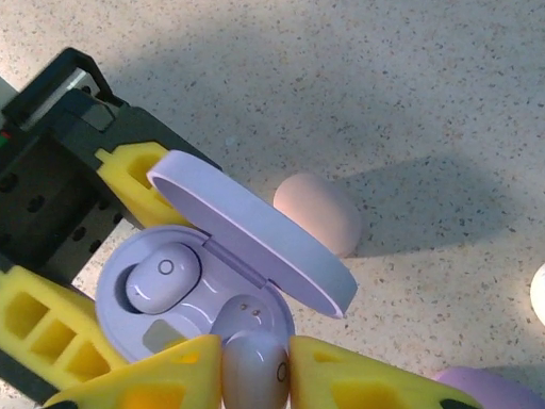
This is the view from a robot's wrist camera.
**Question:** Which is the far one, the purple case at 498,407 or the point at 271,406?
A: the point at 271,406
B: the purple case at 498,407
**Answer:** B

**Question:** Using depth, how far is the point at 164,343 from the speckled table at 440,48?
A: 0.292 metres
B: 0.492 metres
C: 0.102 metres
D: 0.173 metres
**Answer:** A

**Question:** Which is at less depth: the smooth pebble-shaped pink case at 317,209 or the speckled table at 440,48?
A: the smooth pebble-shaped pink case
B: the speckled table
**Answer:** A

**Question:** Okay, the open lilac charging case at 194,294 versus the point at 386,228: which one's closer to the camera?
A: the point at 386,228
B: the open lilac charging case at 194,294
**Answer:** B

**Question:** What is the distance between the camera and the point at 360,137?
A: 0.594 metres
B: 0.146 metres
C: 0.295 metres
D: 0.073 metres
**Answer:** C

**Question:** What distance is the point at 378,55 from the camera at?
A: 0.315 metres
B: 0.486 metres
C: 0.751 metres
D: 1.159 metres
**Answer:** A

